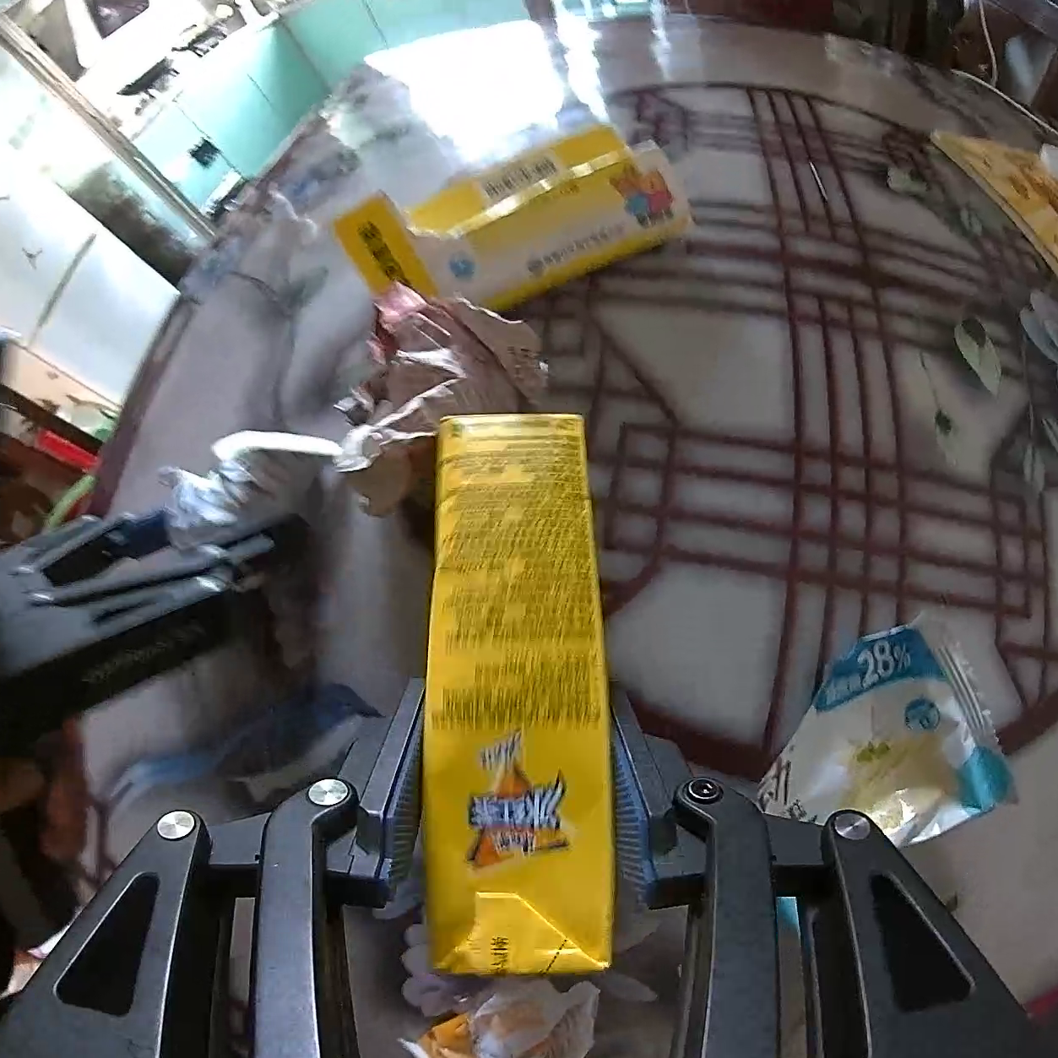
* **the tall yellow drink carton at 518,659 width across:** 38 mm
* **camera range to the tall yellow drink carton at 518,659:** 105 mm
